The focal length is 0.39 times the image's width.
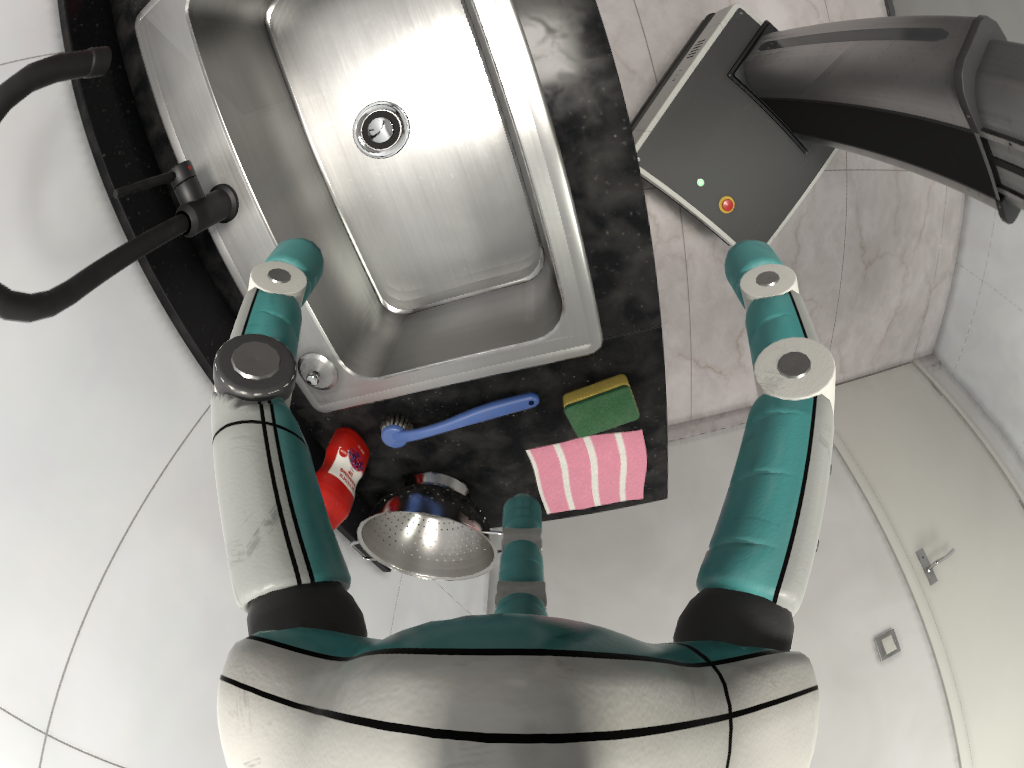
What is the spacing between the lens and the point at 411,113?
1.542 ft

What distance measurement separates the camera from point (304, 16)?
1.159 feet

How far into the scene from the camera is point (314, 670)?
32 mm

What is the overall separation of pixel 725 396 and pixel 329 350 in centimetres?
159.0

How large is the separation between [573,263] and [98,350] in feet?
1.87

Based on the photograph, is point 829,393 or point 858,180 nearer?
point 829,393

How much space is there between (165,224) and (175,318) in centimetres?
14.9

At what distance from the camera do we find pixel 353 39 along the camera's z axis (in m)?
0.39

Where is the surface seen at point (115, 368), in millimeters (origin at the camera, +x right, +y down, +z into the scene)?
(-457, -18, 296)

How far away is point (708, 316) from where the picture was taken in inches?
52.80

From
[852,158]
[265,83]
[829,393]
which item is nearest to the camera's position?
[829,393]

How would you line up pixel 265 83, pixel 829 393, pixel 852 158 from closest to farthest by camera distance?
pixel 829 393 → pixel 265 83 → pixel 852 158

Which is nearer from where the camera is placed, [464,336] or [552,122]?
[552,122]

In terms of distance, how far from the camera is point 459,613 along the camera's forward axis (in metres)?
1.05

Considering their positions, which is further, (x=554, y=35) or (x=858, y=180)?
(x=858, y=180)

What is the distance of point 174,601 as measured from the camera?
0.30 metres

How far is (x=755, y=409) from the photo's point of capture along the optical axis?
0.216 feet

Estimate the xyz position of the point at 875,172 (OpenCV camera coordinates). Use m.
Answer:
(1.371, -0.798, 0.896)

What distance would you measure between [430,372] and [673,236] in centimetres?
101.3

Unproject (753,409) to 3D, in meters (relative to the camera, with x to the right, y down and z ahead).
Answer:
(0.046, 0.005, 0.067)

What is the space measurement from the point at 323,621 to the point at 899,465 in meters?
1.94

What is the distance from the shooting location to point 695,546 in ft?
3.98

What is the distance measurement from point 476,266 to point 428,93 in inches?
11.28
